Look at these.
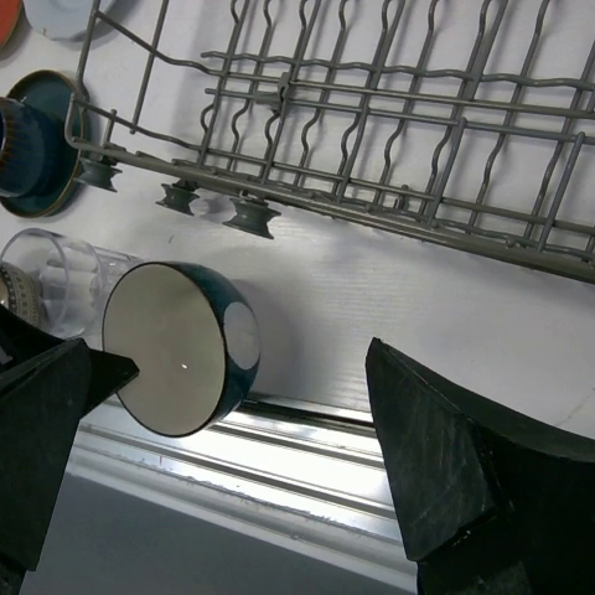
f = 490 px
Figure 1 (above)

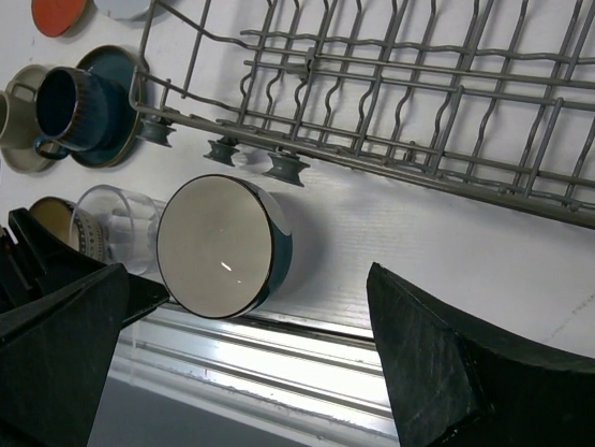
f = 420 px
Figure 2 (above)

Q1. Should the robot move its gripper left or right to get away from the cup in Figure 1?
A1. Right

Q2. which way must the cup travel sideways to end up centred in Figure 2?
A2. Right

